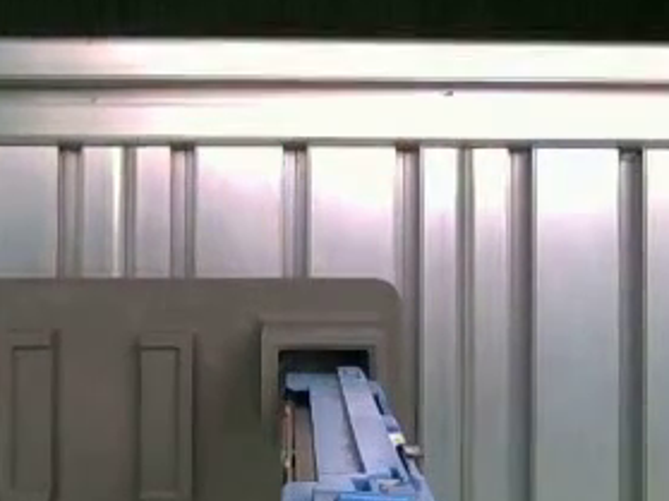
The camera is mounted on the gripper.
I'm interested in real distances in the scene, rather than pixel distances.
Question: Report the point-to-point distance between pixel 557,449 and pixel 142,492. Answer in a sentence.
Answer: They're about 5.7 in apart.

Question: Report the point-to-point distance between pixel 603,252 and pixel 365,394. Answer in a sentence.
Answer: They're about 5.8 in apart.

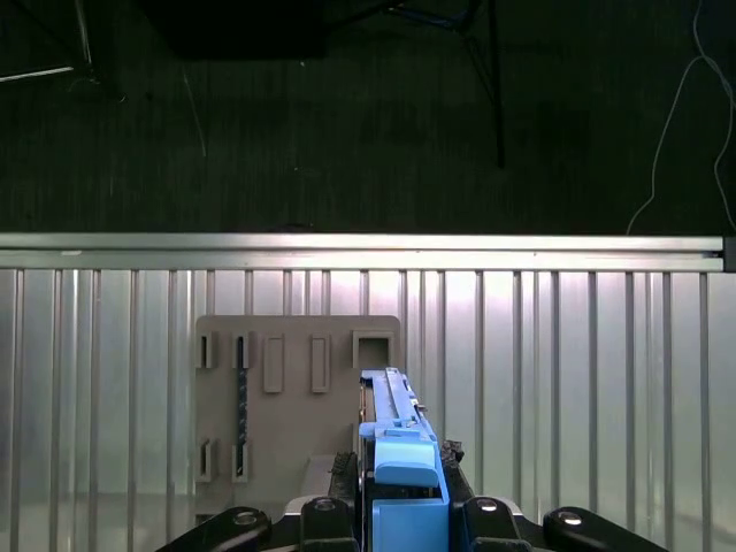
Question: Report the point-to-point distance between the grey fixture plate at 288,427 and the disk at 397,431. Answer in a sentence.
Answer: They're about 13.5 in apart.

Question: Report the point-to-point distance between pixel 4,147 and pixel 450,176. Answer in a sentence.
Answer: They're about 50.3 in apart.

